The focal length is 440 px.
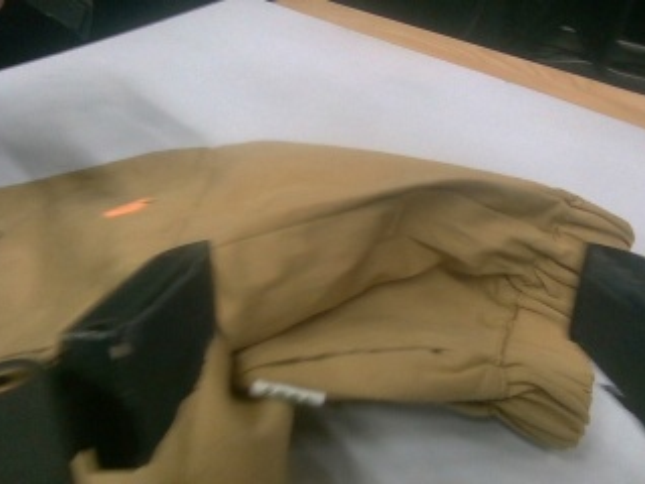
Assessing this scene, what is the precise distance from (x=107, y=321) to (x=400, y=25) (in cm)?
56.8

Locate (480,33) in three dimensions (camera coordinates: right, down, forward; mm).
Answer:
(613, -807, 1651)

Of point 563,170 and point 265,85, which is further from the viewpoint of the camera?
point 265,85

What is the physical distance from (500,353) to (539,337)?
23 millimetres

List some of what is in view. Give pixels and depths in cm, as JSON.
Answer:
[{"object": "white tag", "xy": [287, 394], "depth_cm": 17.2}]

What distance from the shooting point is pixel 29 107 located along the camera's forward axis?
40.6cm

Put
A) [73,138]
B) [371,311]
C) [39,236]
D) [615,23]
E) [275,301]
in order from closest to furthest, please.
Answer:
[275,301], [371,311], [39,236], [73,138], [615,23]

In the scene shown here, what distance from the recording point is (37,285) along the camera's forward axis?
25.0 cm

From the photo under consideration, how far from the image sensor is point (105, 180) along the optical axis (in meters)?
0.305

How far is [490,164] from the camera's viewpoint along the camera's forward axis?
30.1 cm

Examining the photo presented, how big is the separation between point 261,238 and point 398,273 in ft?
0.229

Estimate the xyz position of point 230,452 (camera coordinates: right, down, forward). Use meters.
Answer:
(-0.033, 0.077, 0.161)

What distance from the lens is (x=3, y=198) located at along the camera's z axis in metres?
0.310

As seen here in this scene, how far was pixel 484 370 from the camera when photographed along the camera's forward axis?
171 millimetres

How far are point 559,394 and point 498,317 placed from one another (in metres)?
0.044

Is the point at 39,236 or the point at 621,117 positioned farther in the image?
the point at 621,117

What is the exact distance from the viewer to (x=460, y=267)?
0.659 feet

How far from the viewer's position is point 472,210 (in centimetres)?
19.9
